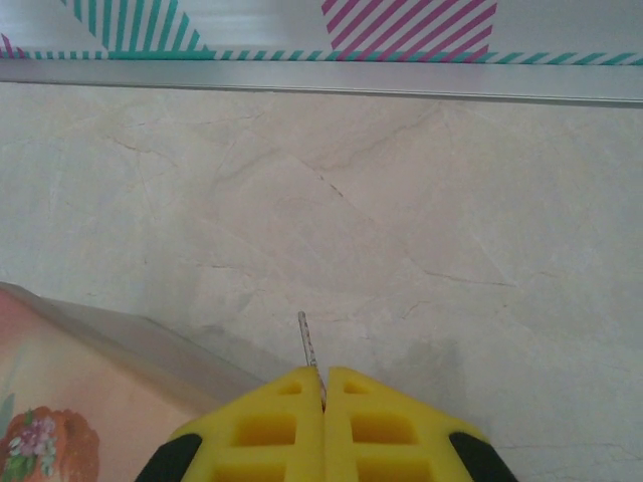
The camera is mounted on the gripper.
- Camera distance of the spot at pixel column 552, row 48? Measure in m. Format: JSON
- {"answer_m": 0.198}
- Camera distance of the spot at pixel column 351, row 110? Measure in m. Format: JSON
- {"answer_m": 0.211}
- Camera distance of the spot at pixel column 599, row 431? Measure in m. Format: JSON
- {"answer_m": 0.143}
